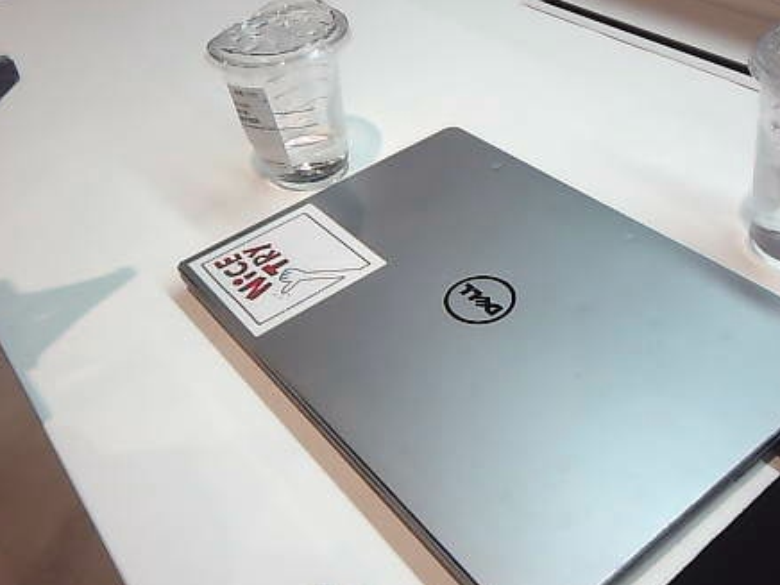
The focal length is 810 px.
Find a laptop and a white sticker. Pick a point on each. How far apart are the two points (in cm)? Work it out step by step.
Laptop: pixel (546, 378), depth ≈ 41.2 cm
White sticker: pixel (288, 265), depth ≈ 50.2 cm
Offset across the image ≈ 15.8 cm
Depth offset = 50.2 − 41.2 = 9.0 cm
Distance = √(offset across the image² + depth offset²) = √(15.8² + 9.0²) = 18.2 cm
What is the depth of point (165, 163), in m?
0.644
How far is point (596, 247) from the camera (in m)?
0.483
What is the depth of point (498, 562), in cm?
34.2
